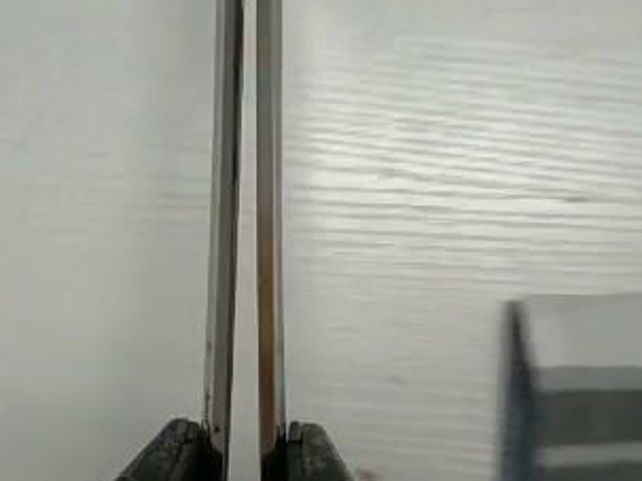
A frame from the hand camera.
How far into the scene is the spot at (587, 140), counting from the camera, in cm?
about 24.5 cm
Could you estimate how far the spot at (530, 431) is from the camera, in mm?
about 228 mm
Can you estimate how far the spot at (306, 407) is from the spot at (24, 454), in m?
about 0.086 m
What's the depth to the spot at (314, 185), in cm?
about 24.4 cm
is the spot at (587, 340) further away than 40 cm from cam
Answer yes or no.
no
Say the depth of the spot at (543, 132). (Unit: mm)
about 245 mm
